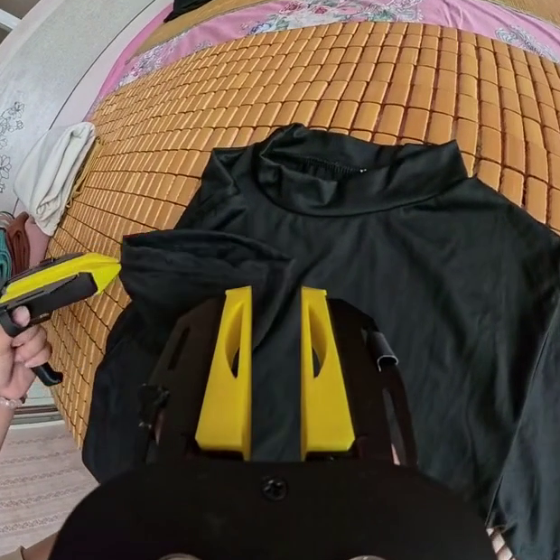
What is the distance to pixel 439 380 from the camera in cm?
13.1

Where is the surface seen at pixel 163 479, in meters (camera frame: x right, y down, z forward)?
(-0.025, 0.043, 0.041)

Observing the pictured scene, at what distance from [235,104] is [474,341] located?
33.2cm

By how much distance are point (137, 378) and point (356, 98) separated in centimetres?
35.0

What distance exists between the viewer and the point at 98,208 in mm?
352

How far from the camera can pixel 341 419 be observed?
6.1cm

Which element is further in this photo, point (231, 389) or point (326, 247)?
point (326, 247)

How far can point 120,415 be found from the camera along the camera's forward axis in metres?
0.23

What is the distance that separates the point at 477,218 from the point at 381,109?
0.12 m

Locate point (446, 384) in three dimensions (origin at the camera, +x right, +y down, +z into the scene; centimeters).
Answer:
(10.3, 6.3, 12.8)

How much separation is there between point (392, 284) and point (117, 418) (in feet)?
1.04

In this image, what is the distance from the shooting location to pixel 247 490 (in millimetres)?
41

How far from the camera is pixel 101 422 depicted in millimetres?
247

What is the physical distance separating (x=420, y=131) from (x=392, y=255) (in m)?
0.11

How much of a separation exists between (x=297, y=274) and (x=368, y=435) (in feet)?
0.44

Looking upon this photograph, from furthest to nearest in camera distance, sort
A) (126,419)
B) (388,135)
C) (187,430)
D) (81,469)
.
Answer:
1. (81,469)
2. (126,419)
3. (388,135)
4. (187,430)

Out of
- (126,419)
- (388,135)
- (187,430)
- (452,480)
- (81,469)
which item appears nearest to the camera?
(187,430)

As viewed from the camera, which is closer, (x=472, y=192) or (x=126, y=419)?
(x=472, y=192)

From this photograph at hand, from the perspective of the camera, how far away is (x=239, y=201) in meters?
0.21

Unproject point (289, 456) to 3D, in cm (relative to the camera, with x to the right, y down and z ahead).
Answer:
(0.7, 12.9, 15.8)

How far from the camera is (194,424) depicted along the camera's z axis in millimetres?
59

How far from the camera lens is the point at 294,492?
0.133ft

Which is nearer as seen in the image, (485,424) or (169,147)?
(485,424)
